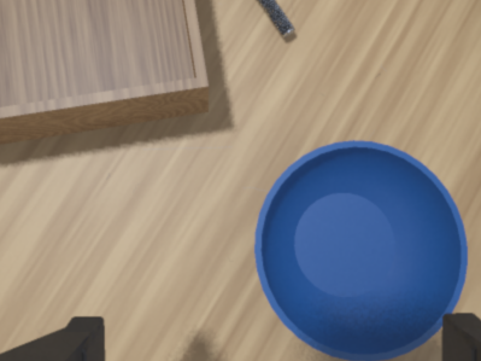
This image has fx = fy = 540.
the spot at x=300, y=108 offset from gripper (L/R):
Right: 2.5 cm
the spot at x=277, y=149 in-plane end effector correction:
Right: 1.2 cm; up: 3.8 cm
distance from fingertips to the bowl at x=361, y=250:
13.3 cm
